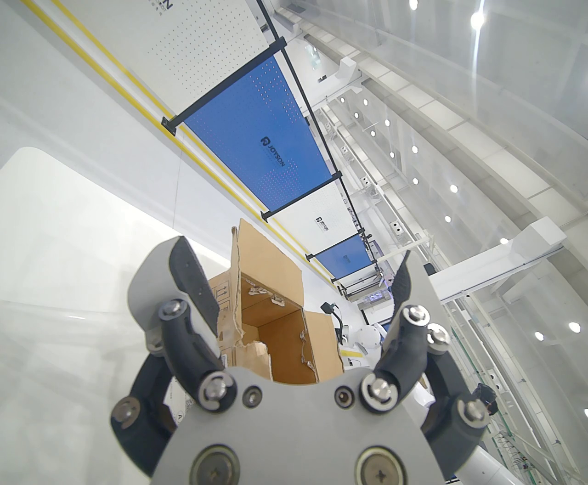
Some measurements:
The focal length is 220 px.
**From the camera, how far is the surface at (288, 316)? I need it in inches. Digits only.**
25.0

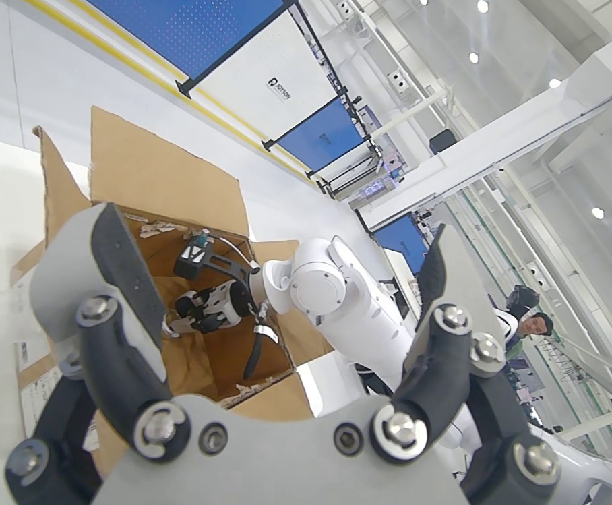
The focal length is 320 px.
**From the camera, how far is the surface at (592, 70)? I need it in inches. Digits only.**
186.6

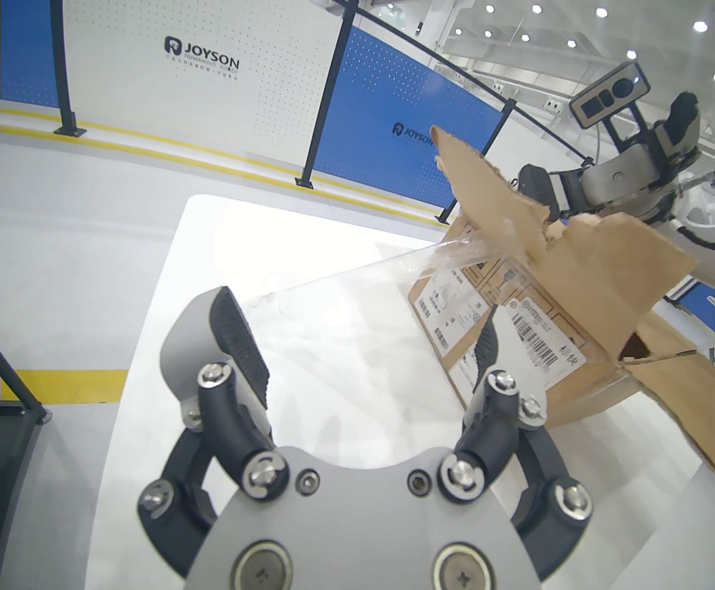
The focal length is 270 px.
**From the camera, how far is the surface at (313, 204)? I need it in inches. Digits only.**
78.4

